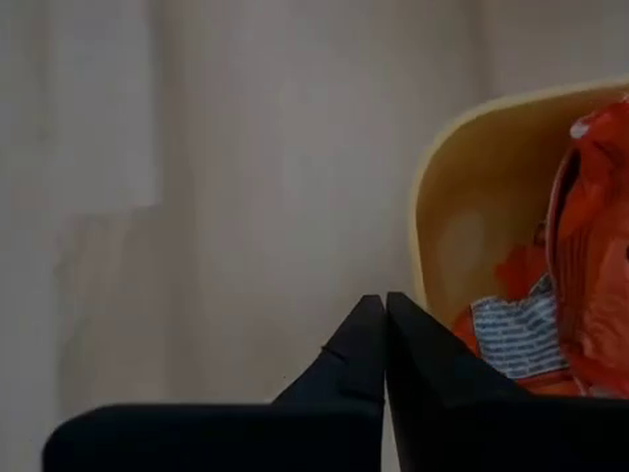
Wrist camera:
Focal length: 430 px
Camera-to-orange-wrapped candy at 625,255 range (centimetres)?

Maybe 10.0 centimetres.

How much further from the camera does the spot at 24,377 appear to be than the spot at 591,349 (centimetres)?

7.3 centimetres farther.

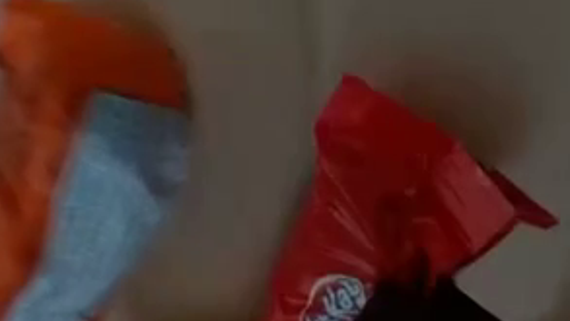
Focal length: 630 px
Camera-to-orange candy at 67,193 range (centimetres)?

Maybe 10.4 centimetres.

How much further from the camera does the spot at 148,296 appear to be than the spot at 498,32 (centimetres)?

5.1 centimetres farther.

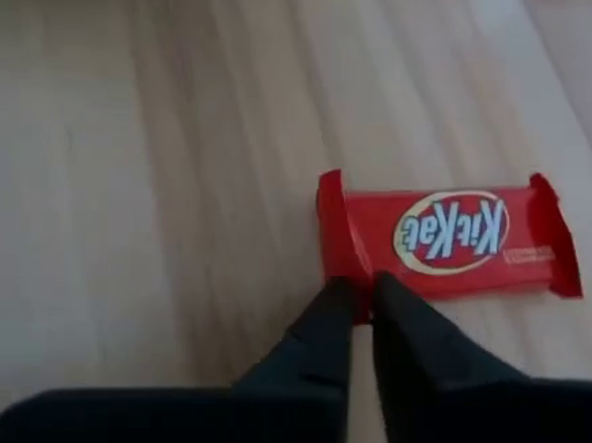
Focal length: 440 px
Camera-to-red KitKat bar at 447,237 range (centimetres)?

Maybe 11.3 centimetres.

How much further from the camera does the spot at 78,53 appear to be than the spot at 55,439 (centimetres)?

7.9 centimetres farther.

